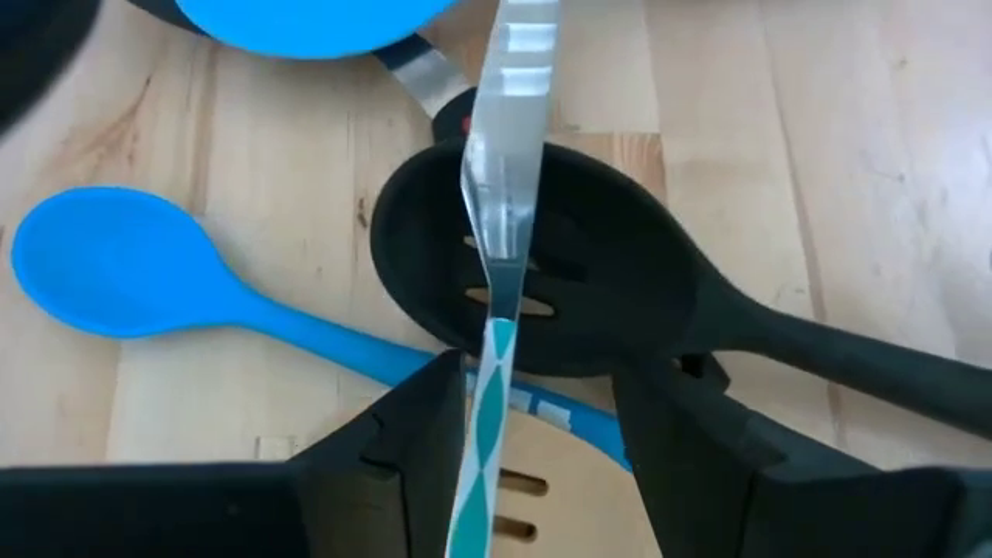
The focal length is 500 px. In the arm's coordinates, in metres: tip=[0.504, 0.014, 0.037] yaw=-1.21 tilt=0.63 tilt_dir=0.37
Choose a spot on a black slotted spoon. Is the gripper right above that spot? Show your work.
Black slotted spoon: at (541, 287)
Going straight down, the gripper lands at: (539, 381)
Error right in the picture ≈ 0.001 m
Error up in the picture ≈ 0.024 m
Picture right, in the arm's axes = (cos(yaw), sin(yaw)) = (cos(-1.21), sin(-1.21)) = (0.353, -0.936)
Picture up, in the arm's axes = (-sin(yaw), cos(yaw)) = (0.936, 0.353)
Move = error right × picture right + error up × picture up = 0.001 × (0.353, -0.936) + 0.024 × (0.936, 0.353) = (0.023, 0.008) m
New position = tip + move = (0.504, 0.014) + (0.023, 0.008) = (0.527, 0.022) m
Length of the move = √(0.023² + 0.008²) = 0.024 m
Lined up (within 0.02 m)? 0.024 ≥ 0.02, so no
